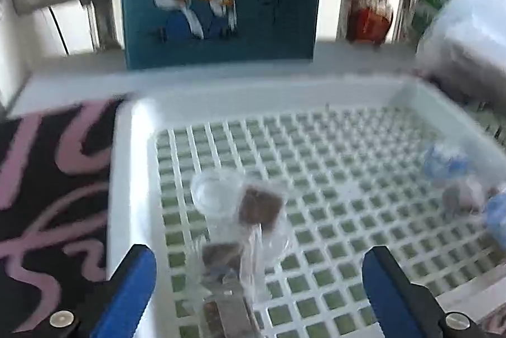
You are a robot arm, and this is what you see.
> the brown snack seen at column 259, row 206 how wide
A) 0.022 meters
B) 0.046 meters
A
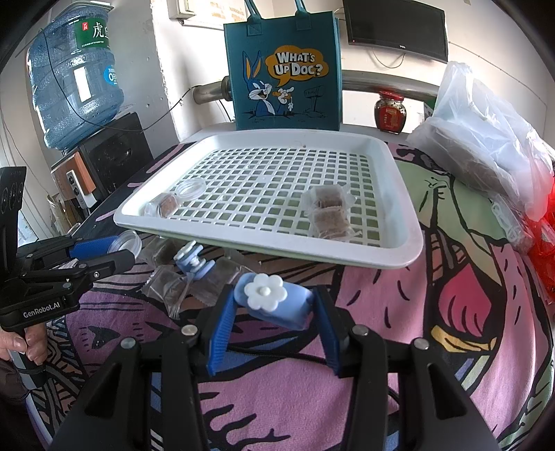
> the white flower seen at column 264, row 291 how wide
0.022 meters
